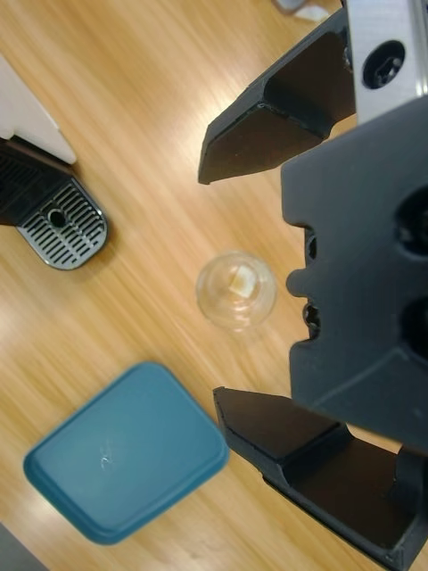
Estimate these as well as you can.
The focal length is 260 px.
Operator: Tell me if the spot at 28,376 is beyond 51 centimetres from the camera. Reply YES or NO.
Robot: NO.
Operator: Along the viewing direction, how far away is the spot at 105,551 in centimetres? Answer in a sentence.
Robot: The z-distance from the camera to the spot at 105,551 is 34.6 centimetres.
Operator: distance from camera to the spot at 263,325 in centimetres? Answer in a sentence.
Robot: The depth of the spot at 263,325 is 31.6 centimetres.
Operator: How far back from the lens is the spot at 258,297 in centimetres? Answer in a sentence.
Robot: The estimated depth of the spot at 258,297 from the camera is 31.2 centimetres.
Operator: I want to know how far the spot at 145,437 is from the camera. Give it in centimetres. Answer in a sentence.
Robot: Looking through the camera, the spot at 145,437 is about 32.8 centimetres away.
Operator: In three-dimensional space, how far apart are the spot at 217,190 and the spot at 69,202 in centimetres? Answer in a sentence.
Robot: The straight-line distance between the spot at 217,190 and the spot at 69,202 is 15.7 centimetres.
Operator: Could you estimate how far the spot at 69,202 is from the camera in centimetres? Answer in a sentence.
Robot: The z-distance from the camera to the spot at 69,202 is 27.7 centimetres.
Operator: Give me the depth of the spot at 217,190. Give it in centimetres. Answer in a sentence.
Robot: The spot at 217,190 has a depth from the camera of 30.0 centimetres.
